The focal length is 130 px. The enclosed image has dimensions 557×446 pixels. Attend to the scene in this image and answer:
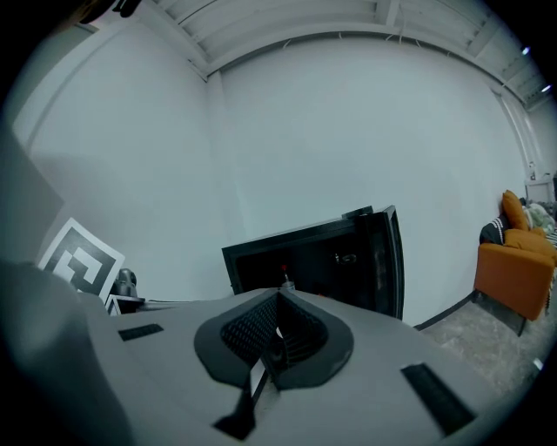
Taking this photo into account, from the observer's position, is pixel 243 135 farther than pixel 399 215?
Yes

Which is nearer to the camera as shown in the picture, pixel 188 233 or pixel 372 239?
pixel 372 239

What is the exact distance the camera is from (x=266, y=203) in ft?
2.372

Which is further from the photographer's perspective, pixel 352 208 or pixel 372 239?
pixel 352 208

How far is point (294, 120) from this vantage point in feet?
2.219

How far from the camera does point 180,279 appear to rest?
44.9 cm

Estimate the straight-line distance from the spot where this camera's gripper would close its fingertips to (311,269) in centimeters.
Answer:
51.8

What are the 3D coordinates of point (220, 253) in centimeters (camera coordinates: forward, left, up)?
(69.8, 33.2, -16.5)

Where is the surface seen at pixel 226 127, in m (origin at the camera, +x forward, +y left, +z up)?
(0.795, 0.384, 0.707)

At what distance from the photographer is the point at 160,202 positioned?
444 mm

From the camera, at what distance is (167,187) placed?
484mm

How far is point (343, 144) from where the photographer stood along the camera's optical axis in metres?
0.613

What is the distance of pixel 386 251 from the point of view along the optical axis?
20.5 centimetres

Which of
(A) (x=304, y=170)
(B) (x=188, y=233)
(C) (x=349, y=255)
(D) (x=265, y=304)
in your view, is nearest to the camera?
(D) (x=265, y=304)

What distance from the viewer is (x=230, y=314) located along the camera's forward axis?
0.207 ft

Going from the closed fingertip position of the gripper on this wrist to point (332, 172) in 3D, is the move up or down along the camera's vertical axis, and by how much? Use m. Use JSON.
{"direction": "up", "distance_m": 0.323}

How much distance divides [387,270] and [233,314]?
10.95 inches

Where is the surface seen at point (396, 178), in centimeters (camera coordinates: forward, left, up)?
(54.6, -62.6, 24.9)

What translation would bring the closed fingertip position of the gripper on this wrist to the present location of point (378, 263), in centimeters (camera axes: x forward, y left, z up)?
(11.1, -20.0, -2.3)

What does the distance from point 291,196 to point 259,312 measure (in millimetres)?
650

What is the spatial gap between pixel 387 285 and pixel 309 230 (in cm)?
20.3

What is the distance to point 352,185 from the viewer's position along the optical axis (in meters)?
0.610

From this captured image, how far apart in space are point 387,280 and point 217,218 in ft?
2.658

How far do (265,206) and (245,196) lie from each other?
138mm

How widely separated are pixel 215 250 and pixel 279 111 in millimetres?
938

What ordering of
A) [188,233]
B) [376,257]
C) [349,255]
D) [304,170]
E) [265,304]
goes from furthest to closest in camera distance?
1. [304,170]
2. [188,233]
3. [349,255]
4. [376,257]
5. [265,304]

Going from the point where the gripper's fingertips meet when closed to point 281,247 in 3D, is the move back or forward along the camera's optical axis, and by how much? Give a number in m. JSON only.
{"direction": "forward", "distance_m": 0.199}
